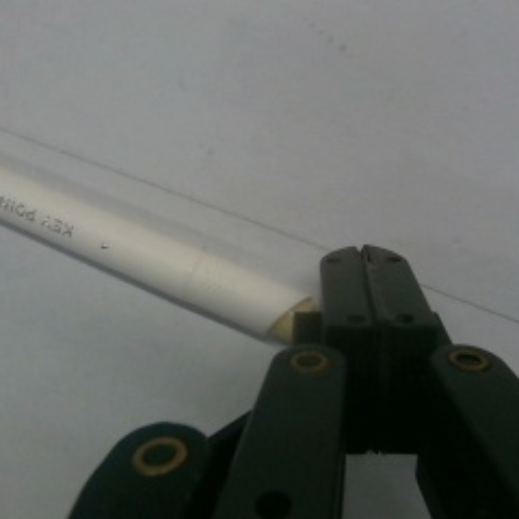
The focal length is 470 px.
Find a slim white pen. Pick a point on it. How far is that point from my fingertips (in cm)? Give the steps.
Where the fingertips would meet: pixel (354, 286), depth ≈ 11.2 cm
Slim white pen: pixel (174, 267), depth ≈ 11.7 cm
Ahead = object depth - fingertip depth = 11.7 - 11.2 = 0.5 cm
Right of the fingertips ≈ -4.4 cm
Down from the fingertips ≈ -0.5 cm
Straight-line distance = √(ahead² + right² + down²) = √(0.5² + (-4.4)² + (-0.5)²) = 4.5 cm
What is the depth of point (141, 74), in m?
0.14
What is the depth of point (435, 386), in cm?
6.8
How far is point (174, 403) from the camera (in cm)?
11.7
